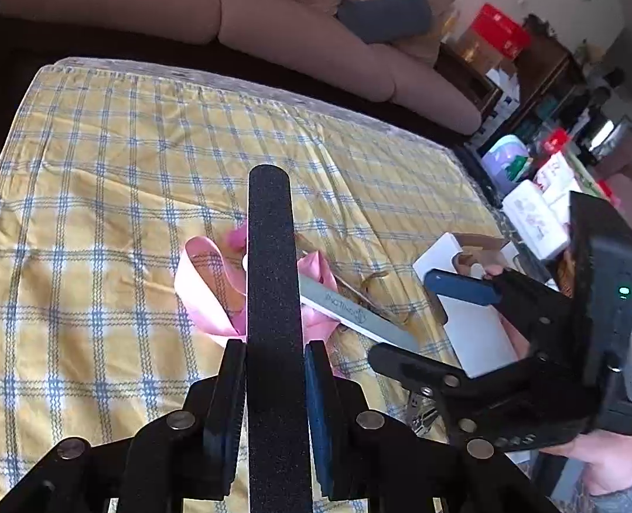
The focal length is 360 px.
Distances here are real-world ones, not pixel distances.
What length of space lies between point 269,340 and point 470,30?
8.305 feet

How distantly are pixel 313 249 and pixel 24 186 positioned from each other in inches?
9.99

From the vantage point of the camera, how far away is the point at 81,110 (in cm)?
28.1

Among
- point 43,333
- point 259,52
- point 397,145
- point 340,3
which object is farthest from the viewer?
point 340,3

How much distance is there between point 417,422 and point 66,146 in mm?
379

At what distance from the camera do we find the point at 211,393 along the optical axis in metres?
0.087

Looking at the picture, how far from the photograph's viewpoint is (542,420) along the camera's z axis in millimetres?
122

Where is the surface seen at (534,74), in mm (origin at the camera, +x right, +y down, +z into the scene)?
(1555, -1244, 1942)

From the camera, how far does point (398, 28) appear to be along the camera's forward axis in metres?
1.269

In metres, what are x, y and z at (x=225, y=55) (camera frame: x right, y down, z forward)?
(-0.226, -0.539, 0.834)

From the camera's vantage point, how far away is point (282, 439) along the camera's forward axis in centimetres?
10.1

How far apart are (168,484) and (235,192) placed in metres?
0.284

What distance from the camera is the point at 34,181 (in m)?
0.211

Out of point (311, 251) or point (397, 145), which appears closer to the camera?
point (311, 251)

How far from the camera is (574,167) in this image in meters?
0.699

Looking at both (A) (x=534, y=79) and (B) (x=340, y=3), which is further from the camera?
(A) (x=534, y=79)

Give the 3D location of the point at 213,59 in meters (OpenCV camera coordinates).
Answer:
(-0.258, -0.524, 0.829)

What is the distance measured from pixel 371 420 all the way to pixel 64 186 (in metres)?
0.265

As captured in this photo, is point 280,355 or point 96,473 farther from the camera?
point 280,355

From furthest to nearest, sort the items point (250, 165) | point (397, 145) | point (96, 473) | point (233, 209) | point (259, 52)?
point (259, 52), point (397, 145), point (250, 165), point (233, 209), point (96, 473)

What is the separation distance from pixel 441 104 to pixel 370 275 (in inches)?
48.79

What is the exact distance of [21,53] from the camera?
1.815 ft

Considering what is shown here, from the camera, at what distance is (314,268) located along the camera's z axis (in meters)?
0.290
